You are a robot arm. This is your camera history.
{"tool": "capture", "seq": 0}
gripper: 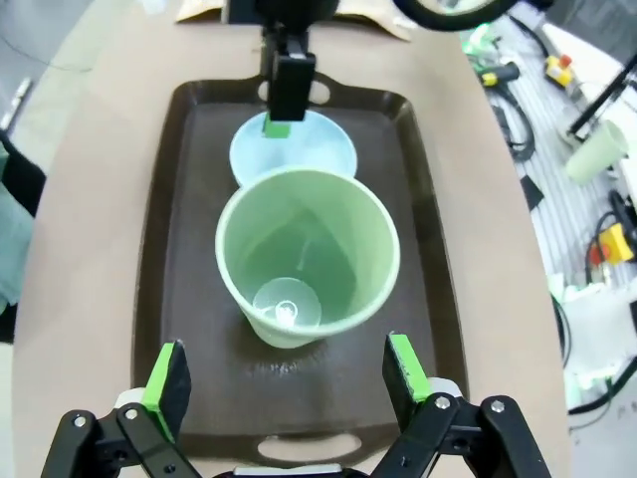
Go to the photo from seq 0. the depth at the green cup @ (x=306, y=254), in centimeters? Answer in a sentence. It's roughly 27.3 cm from the lens.
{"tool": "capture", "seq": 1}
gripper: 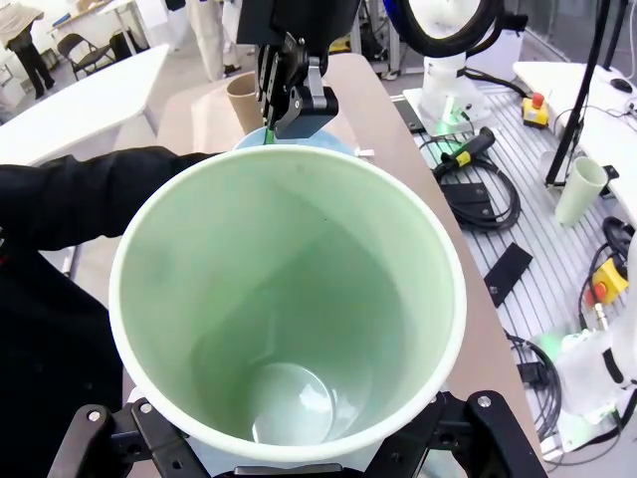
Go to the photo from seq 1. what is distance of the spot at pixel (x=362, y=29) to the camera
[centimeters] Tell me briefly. Depth: 222.1 cm.
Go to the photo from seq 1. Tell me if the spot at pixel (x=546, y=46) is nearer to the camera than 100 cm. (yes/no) No.
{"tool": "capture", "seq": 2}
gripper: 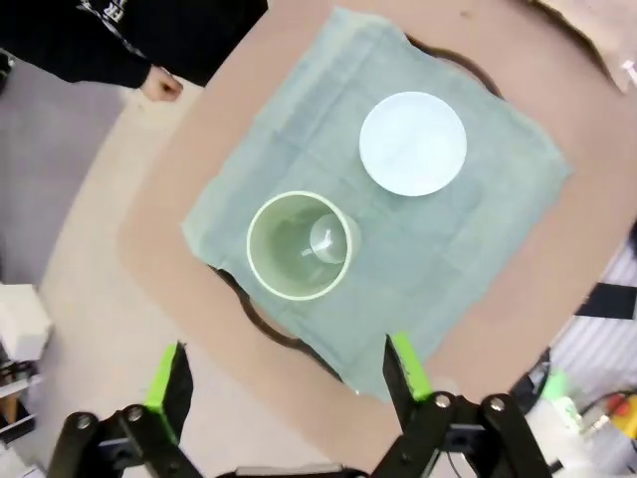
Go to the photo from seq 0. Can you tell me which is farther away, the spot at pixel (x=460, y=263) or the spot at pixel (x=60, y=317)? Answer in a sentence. My answer is the spot at pixel (x=460, y=263).
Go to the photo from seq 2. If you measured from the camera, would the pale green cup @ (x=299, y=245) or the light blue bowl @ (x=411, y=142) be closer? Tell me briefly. Looks like the light blue bowl.
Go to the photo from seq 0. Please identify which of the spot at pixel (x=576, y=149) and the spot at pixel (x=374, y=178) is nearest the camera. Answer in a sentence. The spot at pixel (x=374, y=178) is closest.
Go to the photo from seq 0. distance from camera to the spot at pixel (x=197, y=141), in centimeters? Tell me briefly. Approximately 37.4 cm.
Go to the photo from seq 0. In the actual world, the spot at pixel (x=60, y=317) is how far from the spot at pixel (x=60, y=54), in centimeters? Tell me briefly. Around 219.6 cm.
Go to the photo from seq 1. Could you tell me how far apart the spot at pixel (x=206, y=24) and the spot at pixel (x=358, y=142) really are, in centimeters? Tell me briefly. Just about 206.4 cm.
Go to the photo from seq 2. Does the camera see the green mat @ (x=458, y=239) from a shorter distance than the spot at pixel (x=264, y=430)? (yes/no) Yes.
